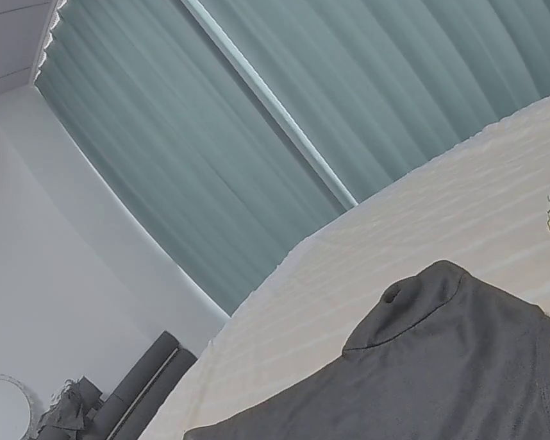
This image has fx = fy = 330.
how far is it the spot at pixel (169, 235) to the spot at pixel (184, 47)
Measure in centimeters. 131.4 centimeters
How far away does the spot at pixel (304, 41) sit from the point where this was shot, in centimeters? 160.5 centimeters
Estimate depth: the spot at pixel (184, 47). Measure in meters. 1.948 meters
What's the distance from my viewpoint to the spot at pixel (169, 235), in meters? 2.675 meters
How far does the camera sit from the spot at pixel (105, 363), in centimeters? 226.3 centimeters
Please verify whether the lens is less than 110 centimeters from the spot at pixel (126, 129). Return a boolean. false
